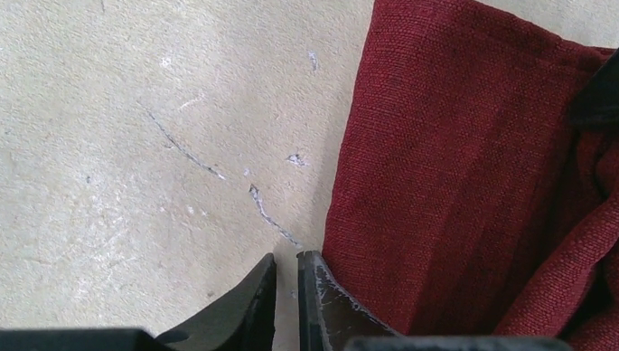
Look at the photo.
[request] Compute the depth of the spot at pixel (592, 143) in camera coordinates. [m] Leave out the unit.
[reply] 0.131
[request] Give me the depth of the spot at pixel (576, 112). [m] Leave out the unit.
[reply] 0.130
[request] Determine whether the spot at pixel (161, 277) is positioned at a distance of less than 0.061 meters from the camera.
[reply] No.
[request] What is the distance between the camera and the spot at pixel (467, 156)? [m] Leave out the unit.
[reply] 0.140
[request] Let me know the depth of the spot at pixel (342, 249). [m] Leave out the unit.
[reply] 0.141
[request] Can you tell how far the spot at pixel (239, 147) is from the camera? [m] Leave out the unit.
[reply] 0.147
